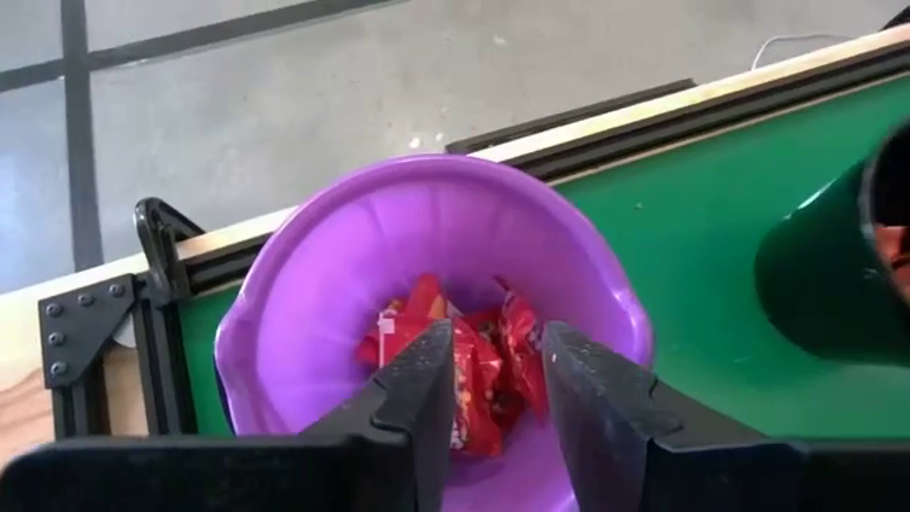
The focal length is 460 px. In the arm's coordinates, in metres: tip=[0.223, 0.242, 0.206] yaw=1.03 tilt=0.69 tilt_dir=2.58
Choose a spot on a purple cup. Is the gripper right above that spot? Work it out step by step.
Purple cup: at (447, 215)
Where the gripper would land: (471, 395)
Error right in the image ≈ -0.015 m
Error up in the image ≈ 0.084 m
Image right, in the arm's axes = (cos(yaw), sin(yaw)) = (cos(1.03), sin(1.03)) = (0.515, 0.857)
Image up, in the arm's axes = (-sin(yaw), cos(yaw)) = (-0.857, 0.515)
Move = error right × image right + error up × image up = -0.015 × (0.515, 0.857) + 0.084 × (-0.857, 0.515) = (-0.080, 0.030) m
New position = tip + move = (0.223, 0.242) + (-0.080, 0.030) = (0.143, 0.272) m
Length of the move = √((-0.080)² + 0.030²) = 0.085 m
Lined up (within 0.02 m)? 0.085 ≥ 0.02, so no
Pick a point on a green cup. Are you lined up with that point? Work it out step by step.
Green cup: at (835, 306)
Where the gripper would land: (471, 395)
Error right in the image ≈ 0.203 m
Error up in the image ≈ 0.043 m
Image right, in the arm's axes = (cos(yaw), sin(yaw)) = (cos(1.03), sin(1.03)) = (0.515, 0.857)
Image up, in the arm's axes = (-sin(yaw), cos(yaw)) = (-0.857, 0.515)
Move = error right × image right + error up × image up = 0.203 × (0.515, 0.857) + 0.043 × (-0.857, 0.515) = (0.068, 0.196) m
New position = tip + move = (0.223, 0.242) + (0.068, 0.196) = (0.291, 0.438) m
Length of the move = √(0.068² + 0.196²) = 0.207 m
Lined up (within 0.02 m)? 0.207 ≥ 0.02, so no
